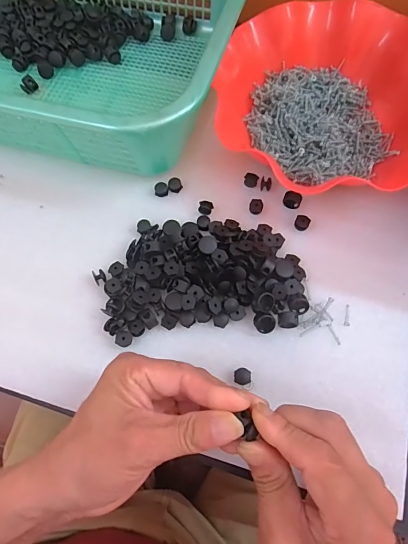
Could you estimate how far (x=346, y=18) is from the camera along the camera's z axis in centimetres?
38.7

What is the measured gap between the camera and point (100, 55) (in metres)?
0.44

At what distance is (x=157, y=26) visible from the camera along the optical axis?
0.47 m

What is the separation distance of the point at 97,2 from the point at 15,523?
0.56 meters

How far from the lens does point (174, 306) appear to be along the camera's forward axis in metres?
0.32

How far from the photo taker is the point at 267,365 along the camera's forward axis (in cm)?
30.9

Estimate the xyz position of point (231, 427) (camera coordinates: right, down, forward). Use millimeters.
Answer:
(16, 88, 211)

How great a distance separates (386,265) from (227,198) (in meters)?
0.16

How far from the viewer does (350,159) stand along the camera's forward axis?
0.35 m

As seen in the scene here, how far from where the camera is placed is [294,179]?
0.35 meters

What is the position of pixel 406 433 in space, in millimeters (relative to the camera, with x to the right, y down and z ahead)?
(154, 122, 281)

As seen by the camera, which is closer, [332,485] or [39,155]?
[332,485]

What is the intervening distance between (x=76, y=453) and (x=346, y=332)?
0.22m

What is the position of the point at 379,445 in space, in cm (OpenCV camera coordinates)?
(13.2, 13.1, 27.8)

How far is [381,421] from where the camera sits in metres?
0.28

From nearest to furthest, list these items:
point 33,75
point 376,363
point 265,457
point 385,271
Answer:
1. point 265,457
2. point 376,363
3. point 385,271
4. point 33,75

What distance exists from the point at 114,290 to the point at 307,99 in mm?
271

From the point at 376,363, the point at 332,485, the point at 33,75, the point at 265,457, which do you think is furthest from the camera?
the point at 33,75

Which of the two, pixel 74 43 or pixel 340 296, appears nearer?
pixel 340 296

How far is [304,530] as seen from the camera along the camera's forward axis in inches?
7.90

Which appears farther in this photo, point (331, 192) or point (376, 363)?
point (331, 192)

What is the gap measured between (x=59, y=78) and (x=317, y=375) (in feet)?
1.42

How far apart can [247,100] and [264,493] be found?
14.10 inches
